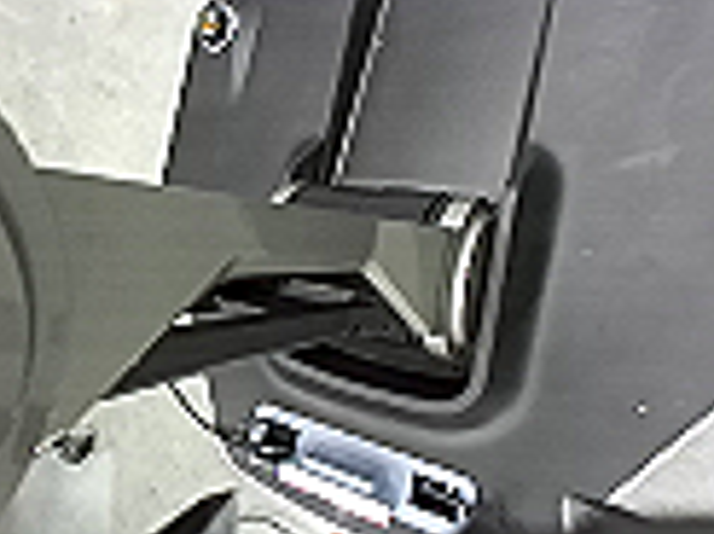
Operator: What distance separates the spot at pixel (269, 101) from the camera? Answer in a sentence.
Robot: The depth at the spot at pixel (269, 101) is 0.566 m.
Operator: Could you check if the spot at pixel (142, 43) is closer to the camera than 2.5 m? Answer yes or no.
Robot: Yes
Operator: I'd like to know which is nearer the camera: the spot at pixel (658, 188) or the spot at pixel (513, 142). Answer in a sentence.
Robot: Of the spot at pixel (513, 142) and the spot at pixel (658, 188), the one nearer the lens is the spot at pixel (658, 188).
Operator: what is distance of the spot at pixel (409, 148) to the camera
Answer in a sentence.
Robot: Relative to the camera, the spot at pixel (409, 148) sits at a depth of 0.517 m.
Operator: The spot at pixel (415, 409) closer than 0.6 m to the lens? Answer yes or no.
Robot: Yes
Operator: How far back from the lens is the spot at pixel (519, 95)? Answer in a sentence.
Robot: Along the camera's viewing axis, the spot at pixel (519, 95) is 0.468 m out.
